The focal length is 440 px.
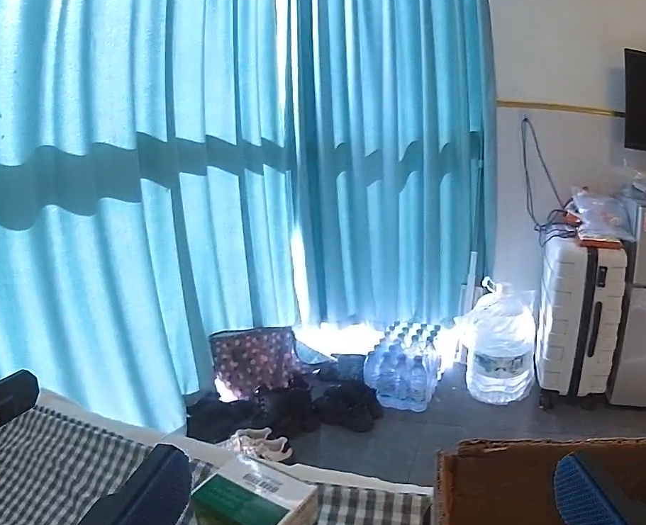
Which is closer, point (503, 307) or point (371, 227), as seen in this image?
point (503, 307)

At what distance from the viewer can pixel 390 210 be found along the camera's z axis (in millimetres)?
2041

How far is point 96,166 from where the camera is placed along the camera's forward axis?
1051 millimetres

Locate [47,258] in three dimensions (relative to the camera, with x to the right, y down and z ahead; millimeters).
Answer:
(-687, -35, 938)

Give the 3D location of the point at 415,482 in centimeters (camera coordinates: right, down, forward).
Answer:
(27.3, 67.2, 119.9)

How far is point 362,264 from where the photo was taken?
2.163 m

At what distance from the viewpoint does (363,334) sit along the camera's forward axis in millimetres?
2178

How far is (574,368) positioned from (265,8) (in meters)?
2.011

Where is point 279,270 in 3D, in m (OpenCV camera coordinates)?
(-0.209, 0.035, 2.079)

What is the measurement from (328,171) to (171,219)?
928 millimetres

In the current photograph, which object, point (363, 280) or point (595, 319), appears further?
point (363, 280)

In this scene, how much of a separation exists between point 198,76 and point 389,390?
1373 millimetres

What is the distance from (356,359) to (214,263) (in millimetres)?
761

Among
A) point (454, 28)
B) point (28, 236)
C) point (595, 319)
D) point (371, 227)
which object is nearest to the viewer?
point (28, 236)

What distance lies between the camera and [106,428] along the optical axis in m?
0.550

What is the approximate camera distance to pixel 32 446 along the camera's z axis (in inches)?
20.40

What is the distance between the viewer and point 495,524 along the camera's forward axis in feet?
0.957

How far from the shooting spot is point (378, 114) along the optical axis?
6.418 ft

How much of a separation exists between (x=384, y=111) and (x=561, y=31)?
2.929ft

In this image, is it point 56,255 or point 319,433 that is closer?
point 56,255

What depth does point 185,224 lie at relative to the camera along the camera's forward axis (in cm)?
145.5

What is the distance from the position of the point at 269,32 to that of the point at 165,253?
1149mm

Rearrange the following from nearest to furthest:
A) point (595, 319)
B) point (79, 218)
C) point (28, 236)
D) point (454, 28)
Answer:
1. point (28, 236)
2. point (79, 218)
3. point (595, 319)
4. point (454, 28)
